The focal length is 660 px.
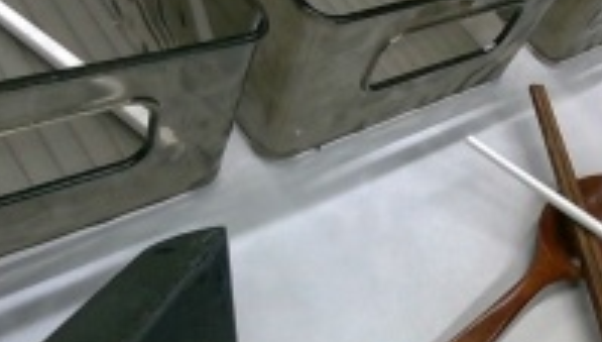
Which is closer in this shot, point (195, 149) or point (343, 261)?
point (195, 149)

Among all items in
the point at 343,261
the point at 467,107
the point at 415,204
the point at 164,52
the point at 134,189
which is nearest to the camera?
the point at 164,52

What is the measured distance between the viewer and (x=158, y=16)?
0.836 ft

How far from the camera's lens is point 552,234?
0.870 ft

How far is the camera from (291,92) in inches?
9.18

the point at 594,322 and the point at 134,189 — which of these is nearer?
the point at 134,189

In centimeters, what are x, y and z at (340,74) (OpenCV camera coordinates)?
(1.5, -3.4, 23.8)

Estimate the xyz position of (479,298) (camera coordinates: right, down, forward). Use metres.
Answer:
(0.071, 0.051, 0.252)

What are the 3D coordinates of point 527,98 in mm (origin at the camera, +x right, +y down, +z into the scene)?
(119, -39, 334)

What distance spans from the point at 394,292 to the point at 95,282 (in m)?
0.10

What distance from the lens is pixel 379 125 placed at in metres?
0.29

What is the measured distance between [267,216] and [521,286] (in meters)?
0.10

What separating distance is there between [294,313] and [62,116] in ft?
0.33

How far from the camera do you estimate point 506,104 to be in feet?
1.07

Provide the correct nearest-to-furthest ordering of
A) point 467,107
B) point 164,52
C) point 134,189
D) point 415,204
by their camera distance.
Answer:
point 164,52, point 134,189, point 415,204, point 467,107

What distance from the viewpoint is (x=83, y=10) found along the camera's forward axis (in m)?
0.29

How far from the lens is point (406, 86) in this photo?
276mm

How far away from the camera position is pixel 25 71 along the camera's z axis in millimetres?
260

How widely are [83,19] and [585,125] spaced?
0.24m

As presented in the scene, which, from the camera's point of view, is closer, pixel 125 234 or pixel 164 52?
pixel 164 52

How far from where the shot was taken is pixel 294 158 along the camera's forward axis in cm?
27.1

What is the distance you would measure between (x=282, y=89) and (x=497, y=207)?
114 mm

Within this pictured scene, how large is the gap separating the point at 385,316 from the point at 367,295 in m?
0.01
